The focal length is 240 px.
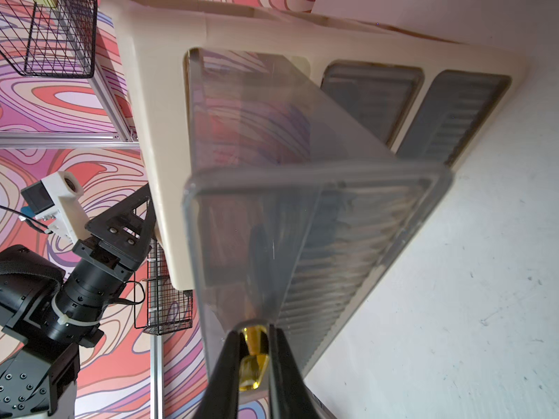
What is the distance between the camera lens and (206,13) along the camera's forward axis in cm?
10.8

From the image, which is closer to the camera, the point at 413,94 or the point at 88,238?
the point at 413,94

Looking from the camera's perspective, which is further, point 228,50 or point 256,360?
point 228,50

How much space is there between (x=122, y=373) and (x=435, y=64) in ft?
2.727

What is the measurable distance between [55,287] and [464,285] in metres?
0.440

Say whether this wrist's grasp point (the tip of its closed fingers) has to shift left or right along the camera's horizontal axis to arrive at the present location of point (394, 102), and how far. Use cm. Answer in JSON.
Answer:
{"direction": "right", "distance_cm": 8.1}

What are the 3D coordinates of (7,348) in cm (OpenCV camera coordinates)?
(-68.2, 32.5, 52.2)

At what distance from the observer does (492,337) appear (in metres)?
0.214

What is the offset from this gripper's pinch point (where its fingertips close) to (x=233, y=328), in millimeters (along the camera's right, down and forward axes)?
(-12, -3, 4)

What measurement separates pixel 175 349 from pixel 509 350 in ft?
2.272

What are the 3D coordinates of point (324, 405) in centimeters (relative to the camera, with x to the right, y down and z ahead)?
(8.9, 37.5, 49.3)

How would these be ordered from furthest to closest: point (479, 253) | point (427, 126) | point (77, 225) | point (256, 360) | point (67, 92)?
point (67, 92)
point (77, 225)
point (479, 253)
point (427, 126)
point (256, 360)

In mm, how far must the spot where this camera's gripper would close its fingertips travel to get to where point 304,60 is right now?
128

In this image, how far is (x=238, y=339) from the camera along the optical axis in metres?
0.088

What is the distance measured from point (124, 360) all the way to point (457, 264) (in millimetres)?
761

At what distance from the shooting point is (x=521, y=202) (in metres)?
0.192

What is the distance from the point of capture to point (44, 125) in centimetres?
61.1

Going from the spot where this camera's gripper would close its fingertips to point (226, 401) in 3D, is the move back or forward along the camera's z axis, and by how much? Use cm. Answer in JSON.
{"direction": "back", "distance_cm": 3.3}

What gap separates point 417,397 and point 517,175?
242 mm

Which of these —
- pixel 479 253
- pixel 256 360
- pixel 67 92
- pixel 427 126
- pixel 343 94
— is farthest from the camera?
pixel 67 92

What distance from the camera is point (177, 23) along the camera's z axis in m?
0.100

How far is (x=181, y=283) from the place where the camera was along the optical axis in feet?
0.697

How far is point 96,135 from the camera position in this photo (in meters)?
0.675

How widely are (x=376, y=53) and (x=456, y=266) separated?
0.657 ft

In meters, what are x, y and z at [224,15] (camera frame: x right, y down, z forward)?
(-0.027, -0.088, 0.111)

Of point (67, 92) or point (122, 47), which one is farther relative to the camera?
point (67, 92)

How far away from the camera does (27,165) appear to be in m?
0.629
